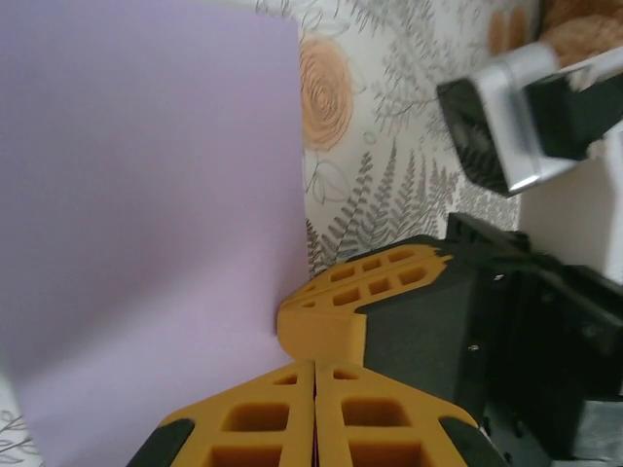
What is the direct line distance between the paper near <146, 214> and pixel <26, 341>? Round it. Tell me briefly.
Approximately 4cm.
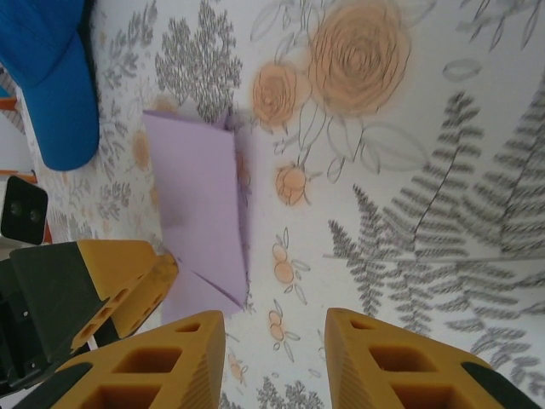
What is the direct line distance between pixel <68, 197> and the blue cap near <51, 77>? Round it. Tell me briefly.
Approximately 20cm.
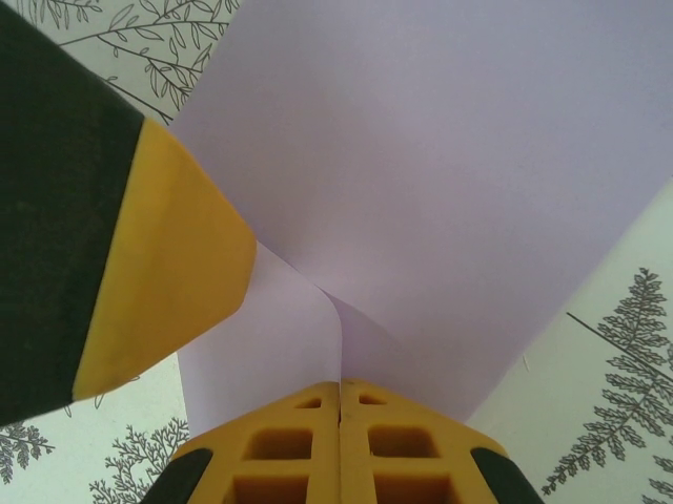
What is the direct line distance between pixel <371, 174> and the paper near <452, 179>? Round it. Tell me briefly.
Approximately 2cm.
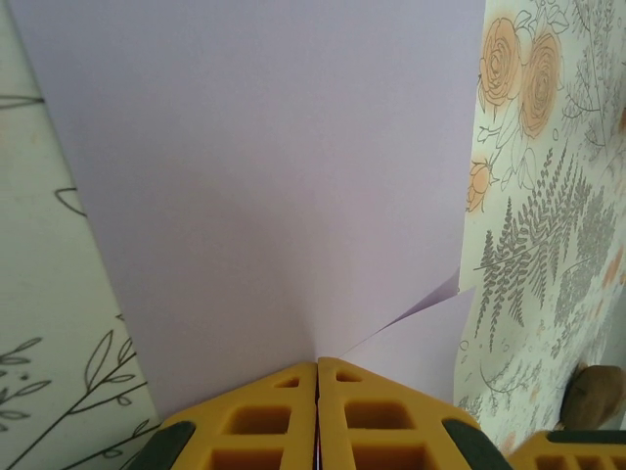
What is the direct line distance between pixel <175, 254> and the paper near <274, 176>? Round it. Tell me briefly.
Approximately 2cm.
